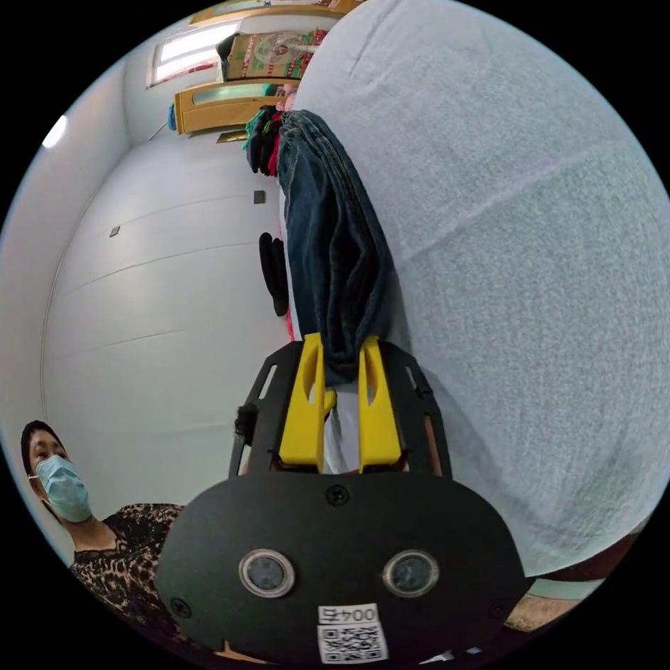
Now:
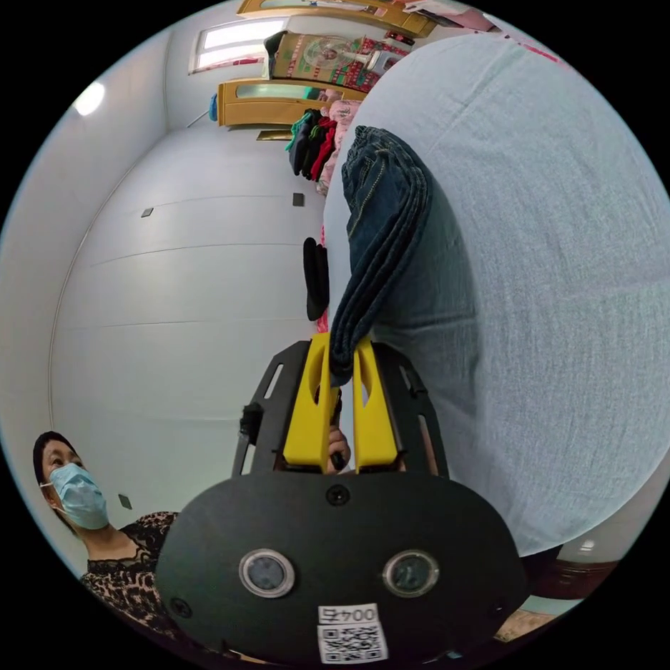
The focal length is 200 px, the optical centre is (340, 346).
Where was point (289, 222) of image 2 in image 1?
[252, 220]
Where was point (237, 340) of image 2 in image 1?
[213, 345]
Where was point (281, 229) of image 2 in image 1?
[246, 229]
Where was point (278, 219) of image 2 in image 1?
[243, 219]
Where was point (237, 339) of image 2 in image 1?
[213, 344]
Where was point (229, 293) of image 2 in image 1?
[200, 299]
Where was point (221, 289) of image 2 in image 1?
[192, 297]
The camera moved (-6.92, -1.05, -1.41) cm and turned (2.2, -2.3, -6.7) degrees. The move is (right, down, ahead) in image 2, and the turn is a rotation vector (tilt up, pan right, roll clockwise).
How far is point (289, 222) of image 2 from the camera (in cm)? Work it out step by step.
Same point in image 1: (252, 220)
Lens distortion: too large to triangulate
Depth by eye ≈ 96.8 cm
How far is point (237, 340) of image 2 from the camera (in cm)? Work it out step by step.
Same point in image 1: (213, 345)
Lens distortion: too large to triangulate
Depth by eye ≈ 79.0 cm
